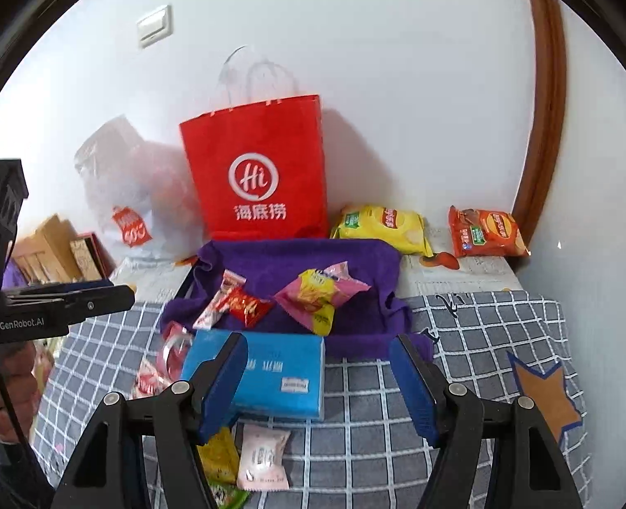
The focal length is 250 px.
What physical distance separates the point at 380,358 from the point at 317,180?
0.271 meters

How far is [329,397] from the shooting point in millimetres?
256

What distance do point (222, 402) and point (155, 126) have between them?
0.581 m

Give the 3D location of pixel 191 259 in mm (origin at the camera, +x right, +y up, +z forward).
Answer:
(-252, -8, 486)

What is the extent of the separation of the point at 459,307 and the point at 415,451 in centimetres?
22.3

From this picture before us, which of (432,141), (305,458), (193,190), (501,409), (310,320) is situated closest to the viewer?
(501,409)

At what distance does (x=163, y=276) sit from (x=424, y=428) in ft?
1.697

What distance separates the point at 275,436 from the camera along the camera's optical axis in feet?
0.696

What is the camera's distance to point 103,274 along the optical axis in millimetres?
681

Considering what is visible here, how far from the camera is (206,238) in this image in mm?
497

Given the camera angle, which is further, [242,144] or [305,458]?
[242,144]

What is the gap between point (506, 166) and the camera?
0.415 metres

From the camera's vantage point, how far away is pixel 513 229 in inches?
16.50

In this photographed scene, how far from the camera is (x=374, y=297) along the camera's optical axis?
0.358m

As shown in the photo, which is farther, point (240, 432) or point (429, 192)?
point (429, 192)

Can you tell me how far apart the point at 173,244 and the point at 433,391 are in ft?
1.649

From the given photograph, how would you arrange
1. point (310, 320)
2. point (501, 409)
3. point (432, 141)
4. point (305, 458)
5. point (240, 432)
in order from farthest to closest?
point (432, 141), point (310, 320), point (240, 432), point (305, 458), point (501, 409)

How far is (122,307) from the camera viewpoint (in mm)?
141

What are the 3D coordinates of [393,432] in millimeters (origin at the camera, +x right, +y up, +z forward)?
(86, -189, 212)

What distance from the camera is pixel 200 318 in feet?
1.108

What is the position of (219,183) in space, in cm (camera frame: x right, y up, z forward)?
(-15.9, 12.4, 40.2)

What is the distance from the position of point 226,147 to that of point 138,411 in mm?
383
